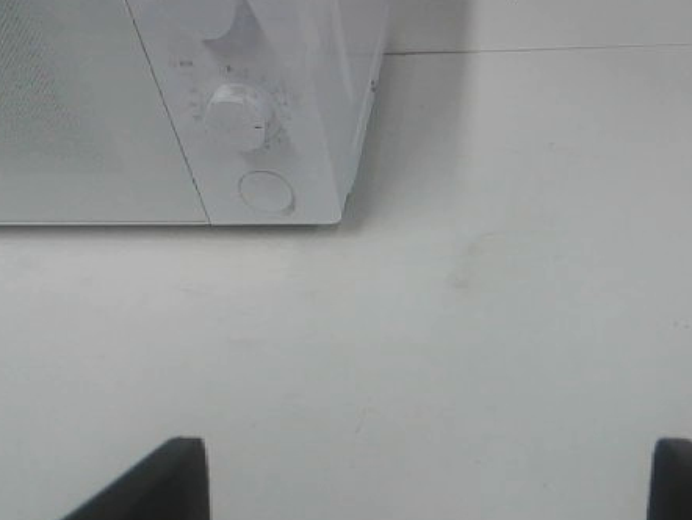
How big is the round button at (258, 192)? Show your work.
Physical size ~ 3.6 cm
Opposite edges: (240, 192), (293, 192)
Apparent size = 293 - 240 = 53 px
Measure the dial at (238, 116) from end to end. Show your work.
Physical size ~ 3.5 cm
Opposite edges: (209, 105), (268, 127)
Apparent size = sqrt((268 - 209)**2 + (127 - 105)**2) = 63 px
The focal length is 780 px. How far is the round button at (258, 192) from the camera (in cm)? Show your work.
Distance from the camera = focal length * physical size / apparent size = 780 * 3.6 / 53 = 53.0 cm
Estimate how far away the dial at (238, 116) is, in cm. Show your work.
Distance from the camera = focal length * physical size / apparent size = 780 * 3.5 / 63 = 43.3 cm
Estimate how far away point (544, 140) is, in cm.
61.2
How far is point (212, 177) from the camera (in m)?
0.511
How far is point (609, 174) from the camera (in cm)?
57.9
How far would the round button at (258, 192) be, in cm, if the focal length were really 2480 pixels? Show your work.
Distance from the camera = focal length * physical size / apparent size = 2480 * 3.6 / 53 = 168.5 cm
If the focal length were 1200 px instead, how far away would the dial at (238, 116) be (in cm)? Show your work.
Distance from the camera = focal length * physical size / apparent size = 1200 * 3.5 / 63 = 66.7 cm
